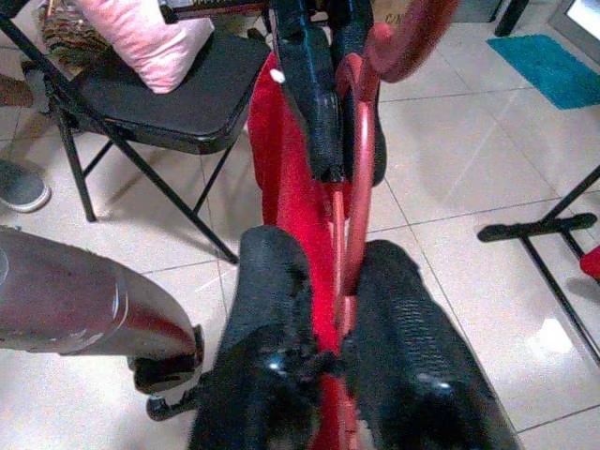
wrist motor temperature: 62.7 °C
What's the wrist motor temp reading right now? The wrist motor is reading 62.7 °C.
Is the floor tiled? Yes, the floor is covered in pale tiles.
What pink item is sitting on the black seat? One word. Pillow
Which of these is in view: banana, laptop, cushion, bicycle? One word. Cushion
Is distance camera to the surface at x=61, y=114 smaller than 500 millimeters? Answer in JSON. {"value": false}
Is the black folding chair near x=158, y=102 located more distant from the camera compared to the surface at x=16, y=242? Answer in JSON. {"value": true}
